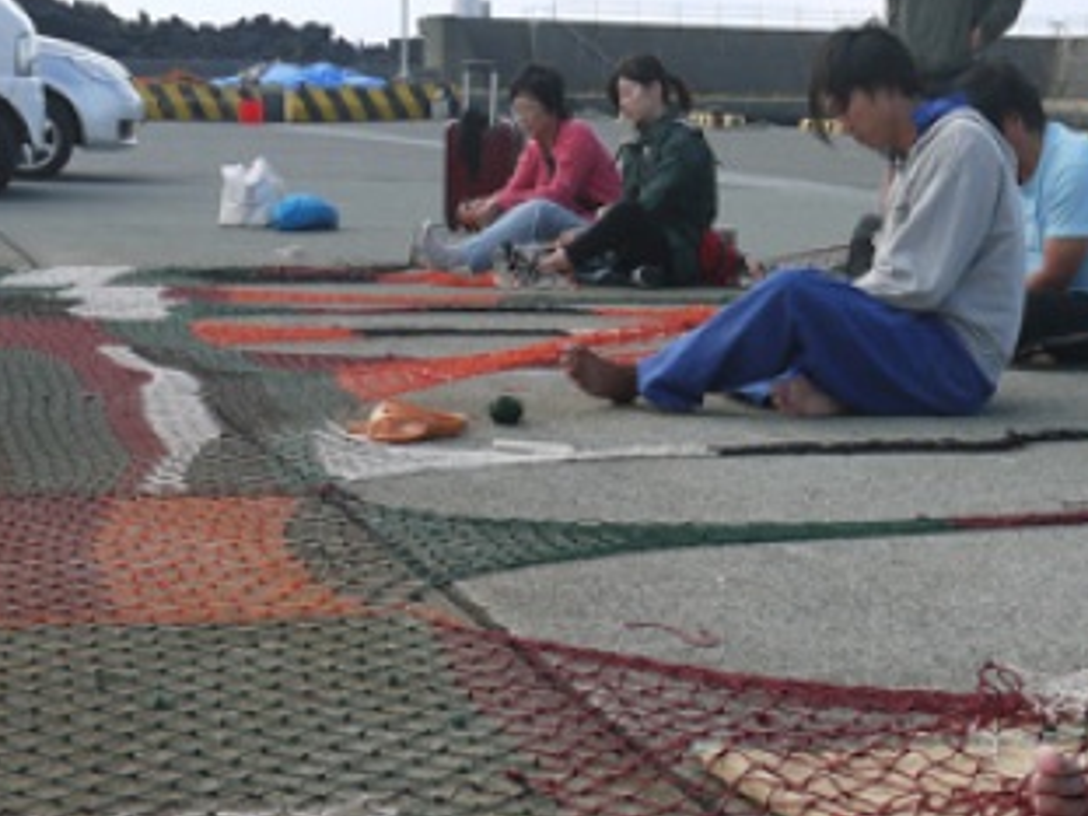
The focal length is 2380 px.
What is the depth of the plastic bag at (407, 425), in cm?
580.9
